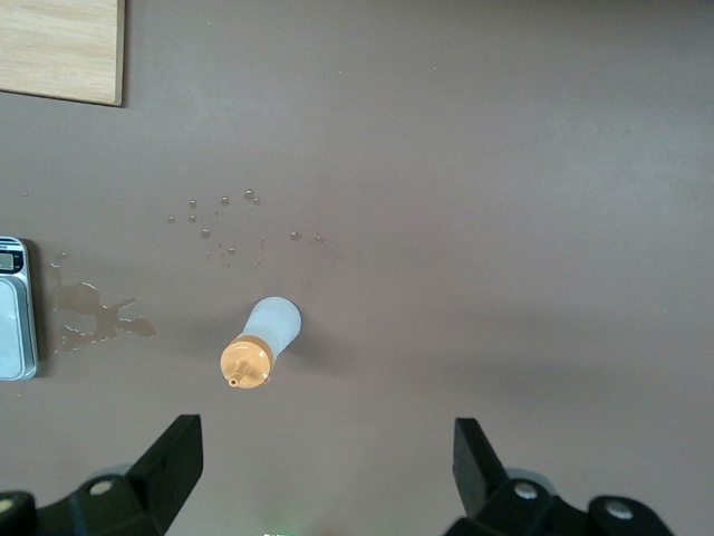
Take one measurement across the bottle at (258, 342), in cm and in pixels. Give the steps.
True size ~ 4.7 cm
Edges: (242, 332), (278, 354)
Size in the image = sqrt((278 - 242)**2 + (354 - 332)**2) = 42 px
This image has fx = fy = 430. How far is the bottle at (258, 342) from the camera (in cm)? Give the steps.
Distance from the camera = focal length * true size / size in the image = 430 * 4.7 / 42 = 48.1 cm
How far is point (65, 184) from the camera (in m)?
0.581
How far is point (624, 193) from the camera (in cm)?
57.1
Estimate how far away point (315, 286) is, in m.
0.602
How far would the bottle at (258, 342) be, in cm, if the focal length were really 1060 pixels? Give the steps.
Distance from the camera = focal length * true size / size in the image = 1060 * 4.7 / 42 = 118.6 cm
